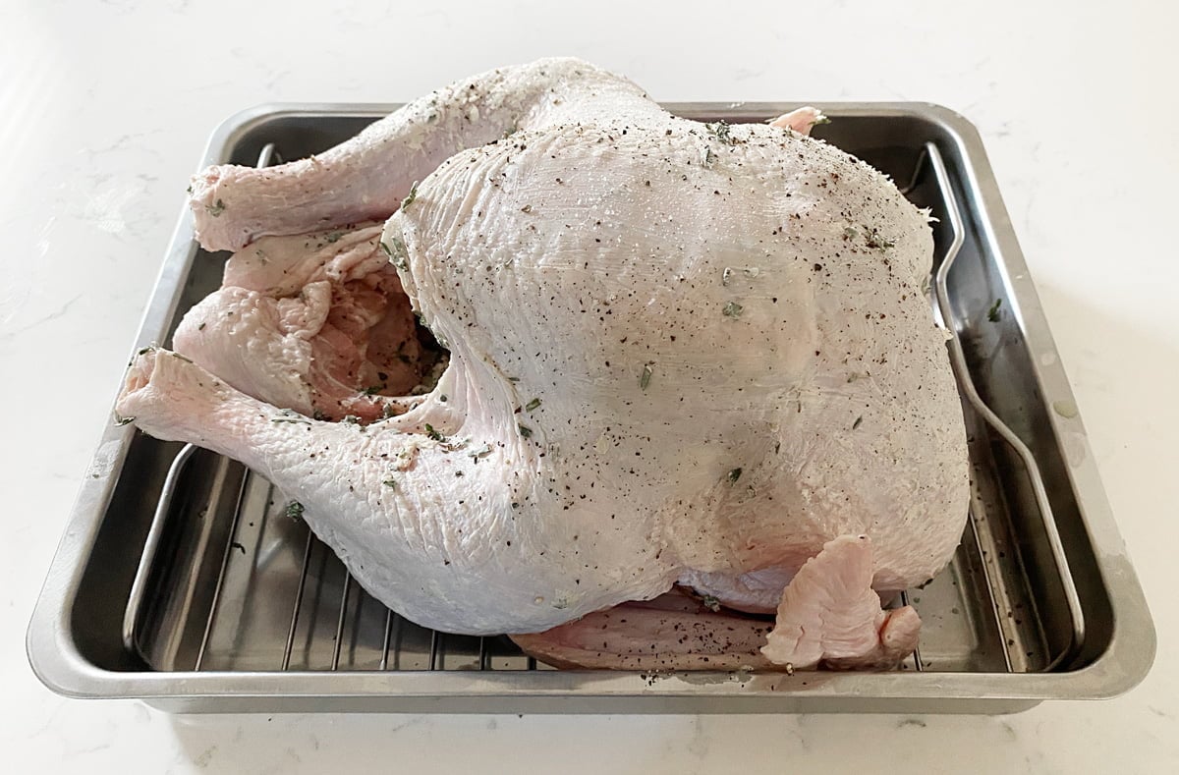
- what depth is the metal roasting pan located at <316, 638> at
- The metal roasting pan located at <316, 638> sits about 50.4 cm away.
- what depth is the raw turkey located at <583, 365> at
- The raw turkey located at <583, 365> sits about 40.7 cm away.
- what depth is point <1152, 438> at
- Point <1152, 438> sits about 56.0 cm away.
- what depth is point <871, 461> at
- Point <871, 461> sits about 42.6 cm away.
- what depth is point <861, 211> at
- Point <861, 211> sits about 42.9 cm away.
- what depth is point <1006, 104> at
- Point <1006, 104> sits about 71.7 cm away.
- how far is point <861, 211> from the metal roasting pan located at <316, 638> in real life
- About 27.8 cm.
